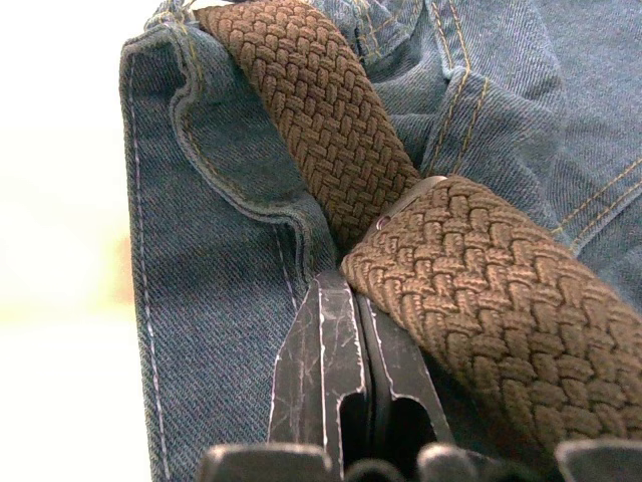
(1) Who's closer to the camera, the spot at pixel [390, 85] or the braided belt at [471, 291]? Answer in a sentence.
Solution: Out of the spot at pixel [390, 85] and the braided belt at [471, 291], closest to the camera is the braided belt at [471, 291].
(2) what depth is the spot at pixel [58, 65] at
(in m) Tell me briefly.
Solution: The depth of the spot at pixel [58, 65] is 0.136 m.
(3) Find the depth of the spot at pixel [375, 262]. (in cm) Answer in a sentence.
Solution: The distance from the camera to the spot at pixel [375, 262] is 7.8 cm.
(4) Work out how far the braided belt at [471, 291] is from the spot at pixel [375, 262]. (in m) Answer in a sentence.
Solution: The segment joining the braided belt at [471, 291] and the spot at pixel [375, 262] has a length of 0.019 m.
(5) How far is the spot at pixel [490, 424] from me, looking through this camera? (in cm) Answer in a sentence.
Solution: In this image, the depth of the spot at pixel [490, 424] is roughly 6.0 cm.
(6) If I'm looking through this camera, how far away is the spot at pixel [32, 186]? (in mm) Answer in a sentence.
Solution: The z-distance from the camera to the spot at pixel [32, 186] is 112 mm.
